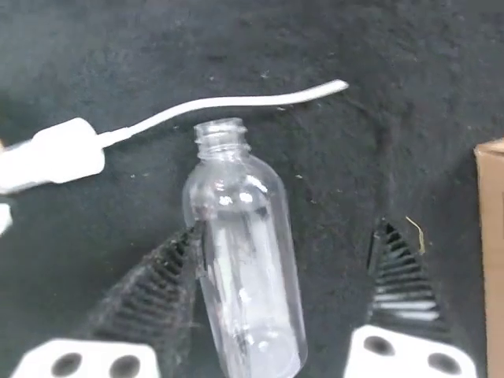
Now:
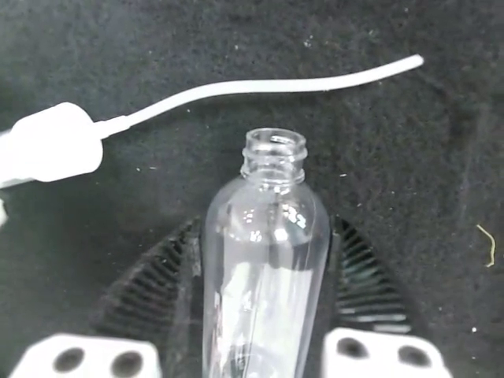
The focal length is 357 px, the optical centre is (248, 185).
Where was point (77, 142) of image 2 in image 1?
[84, 150]
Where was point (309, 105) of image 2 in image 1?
[269, 121]
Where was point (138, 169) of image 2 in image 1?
[131, 176]
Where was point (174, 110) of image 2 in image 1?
[164, 125]
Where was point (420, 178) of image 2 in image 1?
[357, 178]
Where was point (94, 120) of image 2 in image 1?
[97, 133]
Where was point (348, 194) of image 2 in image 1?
[303, 192]
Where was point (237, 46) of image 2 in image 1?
[212, 78]
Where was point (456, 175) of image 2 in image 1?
[384, 176]
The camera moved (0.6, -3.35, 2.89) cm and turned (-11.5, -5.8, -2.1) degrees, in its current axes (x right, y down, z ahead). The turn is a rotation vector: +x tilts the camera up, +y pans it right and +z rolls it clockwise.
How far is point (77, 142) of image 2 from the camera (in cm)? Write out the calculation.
In image 1: (84, 150)
Lens distortion: small
Without the rotation = (84, 150) rotated by (11.5, 5.8, 2.1) degrees = (123, 73)
Shift in y = 73 - 142 = -69 px
Pixels from centre = 73 - 185 = -112 px
Depth = (focal length * move down - pixels from centre * move ahead) / shift = (357 * (-3.35) - (-112) * 2.89) / (-69) = (-1195.95 - (-323.68)) / (-69) = -872.27 / (-69) = 12.6 cm
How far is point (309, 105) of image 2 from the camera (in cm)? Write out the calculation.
In image 1: (269, 121)
Lens distortion: small
Without the rotation = (269, 121) rotated by (11.5, 5.8, 2.1) degrees = (312, 43)
Shift in y = 43 - 105 = -62 px
Pixels from centre = 43 - 185 = -142 px
Depth = (focal length * move down - pixels from centre * move ahead) / shift = (357 * (-3.35) - (-142) * 2.89) / (-62) = (-1195.95 - (-410.38)) / (-62) = -785.57 / (-62) = 12.7 cm
